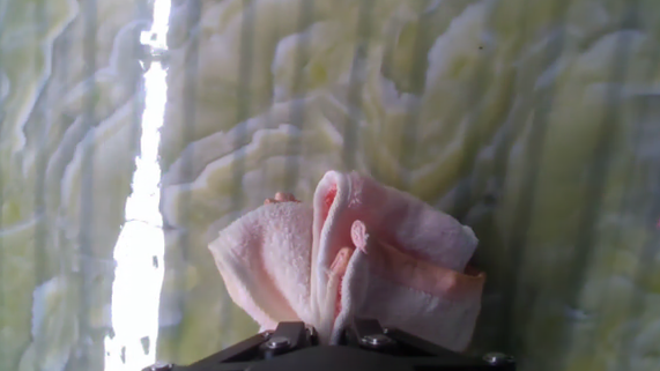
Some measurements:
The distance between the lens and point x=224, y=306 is four hundred millimetres.
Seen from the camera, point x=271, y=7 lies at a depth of three hundred fifty-five millimetres.
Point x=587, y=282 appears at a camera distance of three hundred forty-three millimetres.
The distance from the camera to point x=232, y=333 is four hundred three millimetres.
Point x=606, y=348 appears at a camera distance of three hundred forty-eight millimetres.
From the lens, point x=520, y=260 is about three hundred fifty millimetres away.
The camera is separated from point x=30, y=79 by four hundred millimetres.
